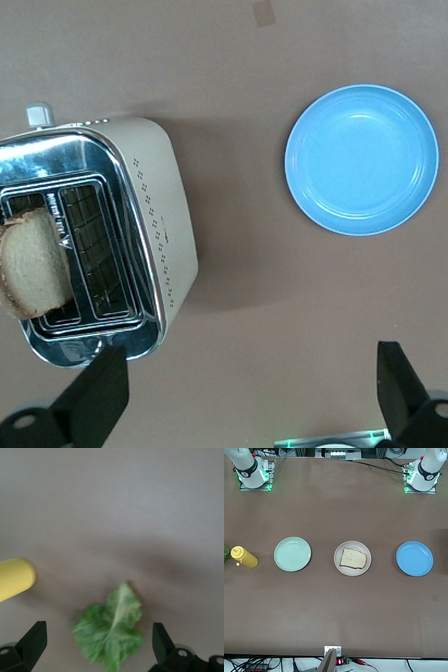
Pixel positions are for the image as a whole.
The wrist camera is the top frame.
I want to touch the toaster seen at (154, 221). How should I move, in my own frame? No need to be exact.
Left 124 millimeters / up 7 millimeters / forward 276 millimeters.
